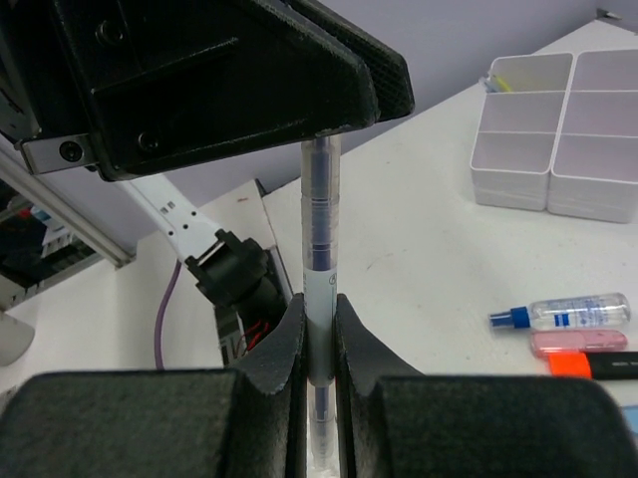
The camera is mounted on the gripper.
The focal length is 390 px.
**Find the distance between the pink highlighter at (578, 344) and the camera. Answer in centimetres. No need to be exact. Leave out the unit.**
39

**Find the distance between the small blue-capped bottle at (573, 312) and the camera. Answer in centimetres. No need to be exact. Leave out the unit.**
39

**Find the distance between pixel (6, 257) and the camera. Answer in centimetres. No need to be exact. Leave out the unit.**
159

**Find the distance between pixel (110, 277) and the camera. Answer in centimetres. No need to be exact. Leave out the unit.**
75

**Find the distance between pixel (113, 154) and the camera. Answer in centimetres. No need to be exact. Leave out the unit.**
11

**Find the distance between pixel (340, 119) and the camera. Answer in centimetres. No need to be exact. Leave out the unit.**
8

